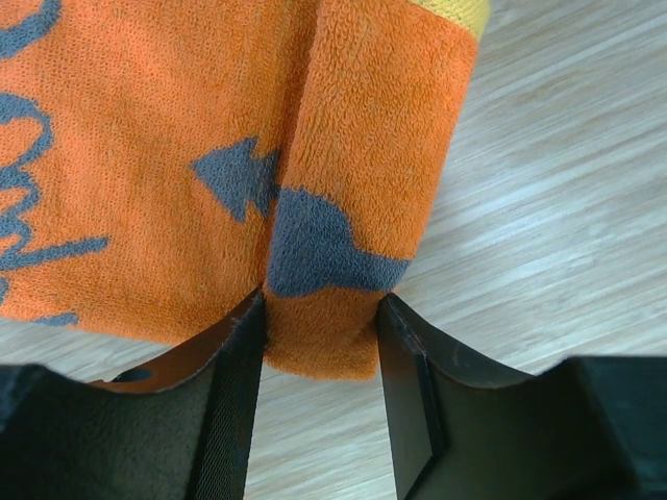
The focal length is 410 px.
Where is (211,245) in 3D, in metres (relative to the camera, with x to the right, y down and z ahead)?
(-0.043, -0.002, 0.143)

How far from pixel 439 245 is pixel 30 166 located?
5.60 inches

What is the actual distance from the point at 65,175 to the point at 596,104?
0.590 feet

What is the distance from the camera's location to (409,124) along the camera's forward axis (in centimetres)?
12.3

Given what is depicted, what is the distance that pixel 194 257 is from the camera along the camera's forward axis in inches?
5.66

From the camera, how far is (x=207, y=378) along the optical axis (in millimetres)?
75

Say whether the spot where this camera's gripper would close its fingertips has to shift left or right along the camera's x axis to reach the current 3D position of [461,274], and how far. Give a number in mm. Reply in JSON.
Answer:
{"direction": "right", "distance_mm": 50}

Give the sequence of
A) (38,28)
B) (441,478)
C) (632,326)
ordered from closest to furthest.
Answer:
(441,478) < (38,28) < (632,326)

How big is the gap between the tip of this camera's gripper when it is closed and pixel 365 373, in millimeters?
32

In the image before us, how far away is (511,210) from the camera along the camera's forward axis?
145mm

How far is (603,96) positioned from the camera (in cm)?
13.5

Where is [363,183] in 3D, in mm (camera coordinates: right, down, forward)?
(9, -21, 127)

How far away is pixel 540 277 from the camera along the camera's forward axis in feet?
0.492

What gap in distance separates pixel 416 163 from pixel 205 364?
0.085 meters

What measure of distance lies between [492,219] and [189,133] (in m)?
0.108

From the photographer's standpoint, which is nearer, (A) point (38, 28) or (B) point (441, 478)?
(B) point (441, 478)

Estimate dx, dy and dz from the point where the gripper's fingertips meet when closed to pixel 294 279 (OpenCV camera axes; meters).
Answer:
(-0.010, -0.009, -0.013)

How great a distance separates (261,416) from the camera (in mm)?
166

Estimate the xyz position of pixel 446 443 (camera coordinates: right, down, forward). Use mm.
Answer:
(19, 32, 68)

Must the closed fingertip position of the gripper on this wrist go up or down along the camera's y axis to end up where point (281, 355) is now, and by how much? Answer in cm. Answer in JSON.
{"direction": "down", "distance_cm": 2.0}

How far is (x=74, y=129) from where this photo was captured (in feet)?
0.434

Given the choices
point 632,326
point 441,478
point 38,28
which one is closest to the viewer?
point 441,478

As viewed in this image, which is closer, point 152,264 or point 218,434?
point 218,434

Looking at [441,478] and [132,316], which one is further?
[132,316]

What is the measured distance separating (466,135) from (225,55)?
8.3 cm

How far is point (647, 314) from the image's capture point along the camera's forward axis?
152 mm

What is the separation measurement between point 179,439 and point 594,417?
54 mm
